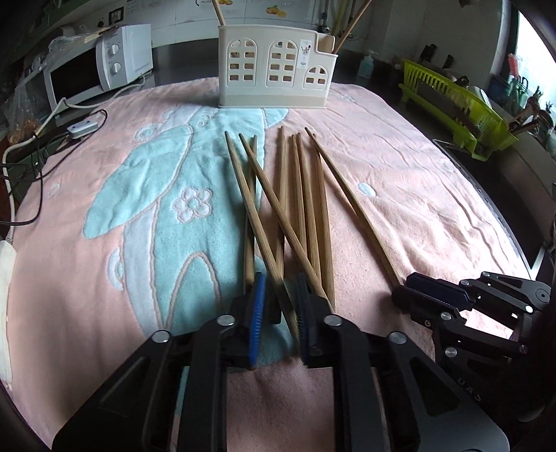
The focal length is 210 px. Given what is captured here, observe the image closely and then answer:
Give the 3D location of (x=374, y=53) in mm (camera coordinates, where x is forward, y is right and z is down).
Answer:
(723, 465, -843)

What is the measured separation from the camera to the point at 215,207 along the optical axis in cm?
17.5

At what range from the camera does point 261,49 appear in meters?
0.238

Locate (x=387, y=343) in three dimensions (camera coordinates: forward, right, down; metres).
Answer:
(0.062, 0.039, 0.043)

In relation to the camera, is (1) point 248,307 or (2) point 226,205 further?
(2) point 226,205

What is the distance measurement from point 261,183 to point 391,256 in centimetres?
12.9

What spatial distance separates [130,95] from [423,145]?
69.5 centimetres

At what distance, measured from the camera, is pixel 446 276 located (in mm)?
151

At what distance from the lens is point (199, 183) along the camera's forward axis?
7.53 inches

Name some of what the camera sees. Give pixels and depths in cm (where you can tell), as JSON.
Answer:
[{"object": "white microwave", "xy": [101, 66]}, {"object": "cream holder", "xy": [275, 66], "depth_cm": 26.5}, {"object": "green dish rack", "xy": [452, 101]}, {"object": "switch box", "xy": [80, 127]}]

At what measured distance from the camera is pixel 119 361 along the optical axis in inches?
3.42

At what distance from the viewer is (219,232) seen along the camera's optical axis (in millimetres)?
160

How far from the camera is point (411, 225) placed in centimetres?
18.5

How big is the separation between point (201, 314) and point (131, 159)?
0.206 m

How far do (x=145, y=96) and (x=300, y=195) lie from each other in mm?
464

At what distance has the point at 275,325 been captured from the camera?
0.122m

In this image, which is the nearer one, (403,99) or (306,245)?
(306,245)

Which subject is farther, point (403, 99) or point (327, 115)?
point (403, 99)
